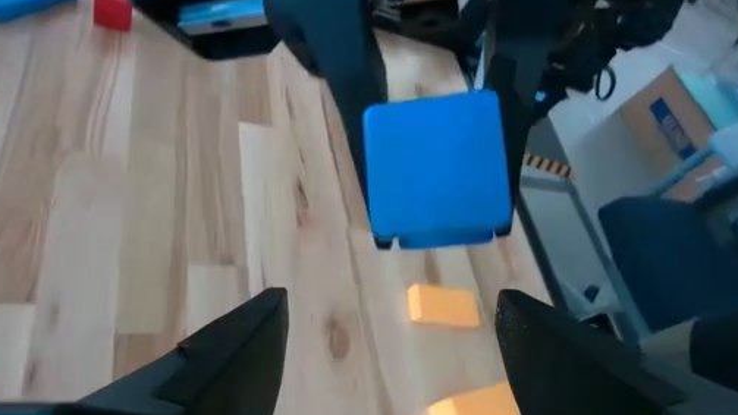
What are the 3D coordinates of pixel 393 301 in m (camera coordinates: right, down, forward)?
(0.021, 0.079, 0.397)

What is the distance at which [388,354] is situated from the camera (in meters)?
0.367

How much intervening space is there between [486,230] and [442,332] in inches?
12.48

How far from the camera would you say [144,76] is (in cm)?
40.5

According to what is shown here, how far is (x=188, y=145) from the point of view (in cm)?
38.7

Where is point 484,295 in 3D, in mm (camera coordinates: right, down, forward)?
(110, 84, 450)

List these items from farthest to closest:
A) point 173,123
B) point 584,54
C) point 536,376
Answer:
point 584,54 → point 173,123 → point 536,376

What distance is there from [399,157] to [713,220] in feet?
5.589

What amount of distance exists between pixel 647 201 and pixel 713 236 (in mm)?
271

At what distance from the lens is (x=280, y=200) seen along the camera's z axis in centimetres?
40.0

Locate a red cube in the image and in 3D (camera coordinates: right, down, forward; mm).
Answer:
[110,3], at (-219, -173, 403)

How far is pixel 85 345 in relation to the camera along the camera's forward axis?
0.900 ft

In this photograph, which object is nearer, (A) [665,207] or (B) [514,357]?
(B) [514,357]

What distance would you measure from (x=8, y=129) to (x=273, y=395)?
0.342 meters

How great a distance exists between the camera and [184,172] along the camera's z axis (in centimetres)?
37.2

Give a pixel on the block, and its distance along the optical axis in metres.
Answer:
(436,167), 0.106 metres

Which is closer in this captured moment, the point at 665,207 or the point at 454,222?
the point at 454,222

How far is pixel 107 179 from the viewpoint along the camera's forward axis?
0.338 metres

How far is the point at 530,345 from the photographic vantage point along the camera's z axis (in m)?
0.091
